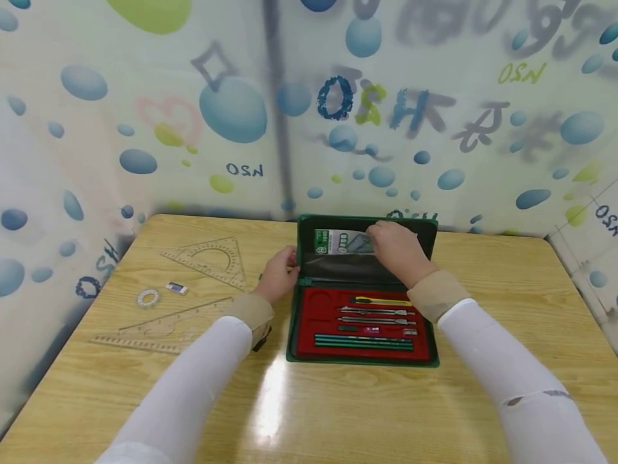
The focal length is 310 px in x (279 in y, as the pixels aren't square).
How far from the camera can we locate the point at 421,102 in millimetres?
517

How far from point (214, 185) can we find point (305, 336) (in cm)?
41.7

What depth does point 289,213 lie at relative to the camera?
29.73 inches

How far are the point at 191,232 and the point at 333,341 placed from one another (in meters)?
0.437

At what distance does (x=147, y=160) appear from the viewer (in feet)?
2.205

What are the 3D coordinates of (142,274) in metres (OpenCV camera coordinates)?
(-0.338, 0.097, 0.659)

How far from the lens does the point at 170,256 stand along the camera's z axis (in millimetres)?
696

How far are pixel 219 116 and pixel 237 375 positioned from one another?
50.3cm

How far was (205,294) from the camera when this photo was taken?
626 mm

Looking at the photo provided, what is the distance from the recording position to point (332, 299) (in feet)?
1.975

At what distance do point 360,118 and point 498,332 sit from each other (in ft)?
1.489

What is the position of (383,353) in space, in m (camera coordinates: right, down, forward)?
(0.132, 0.236, 0.527)

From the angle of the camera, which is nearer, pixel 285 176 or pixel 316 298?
pixel 316 298

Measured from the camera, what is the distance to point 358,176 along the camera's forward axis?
26.37 inches

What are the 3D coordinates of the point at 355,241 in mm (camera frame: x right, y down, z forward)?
(90, 21, 585)

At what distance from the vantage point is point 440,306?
40.9 cm

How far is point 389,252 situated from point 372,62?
343 millimetres

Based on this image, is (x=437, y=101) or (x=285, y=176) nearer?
(x=437, y=101)

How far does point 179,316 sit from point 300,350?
24.2cm

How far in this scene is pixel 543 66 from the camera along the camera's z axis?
0.462 m

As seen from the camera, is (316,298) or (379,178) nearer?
(316,298)
